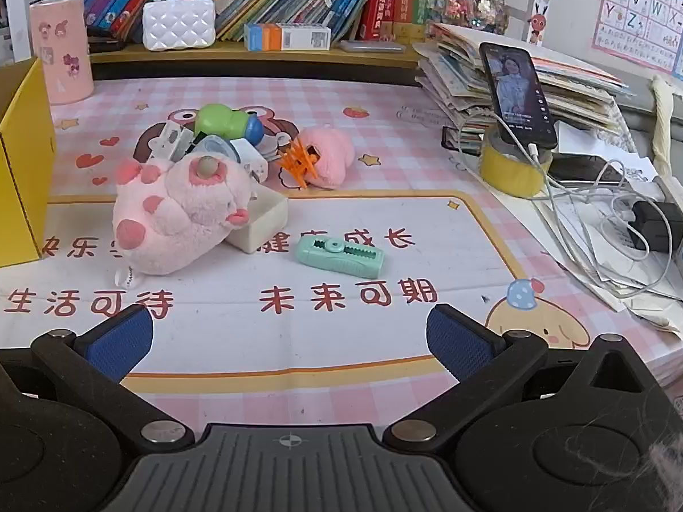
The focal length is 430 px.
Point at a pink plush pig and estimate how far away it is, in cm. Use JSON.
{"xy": [178, 216], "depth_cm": 27.8}
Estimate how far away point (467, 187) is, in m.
0.45
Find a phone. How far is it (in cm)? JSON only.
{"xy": [520, 96], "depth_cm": 45.1}
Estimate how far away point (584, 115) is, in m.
0.49
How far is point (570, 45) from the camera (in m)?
0.97
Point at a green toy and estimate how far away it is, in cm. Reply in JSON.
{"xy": [223, 122], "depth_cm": 45.6}
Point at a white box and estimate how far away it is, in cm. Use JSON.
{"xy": [260, 224], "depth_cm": 33.8}
